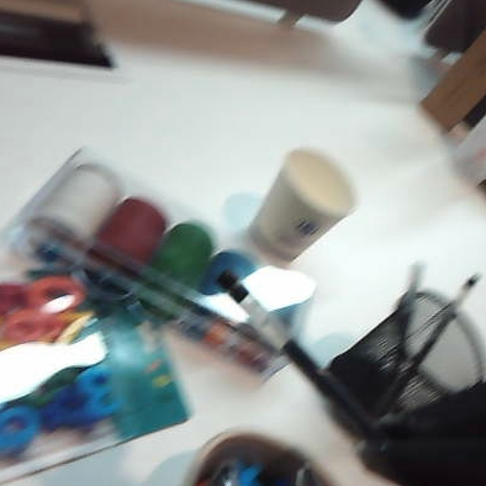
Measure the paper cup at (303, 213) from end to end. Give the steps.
Physical size ≈ 9.6 cm
Endpoints: (281, 256), (331, 161)
Apparent size = √((331 - 281)² + (256 - 161)²) = 107 px
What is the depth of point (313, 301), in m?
0.513
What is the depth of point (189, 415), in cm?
37.9
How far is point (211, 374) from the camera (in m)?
0.408
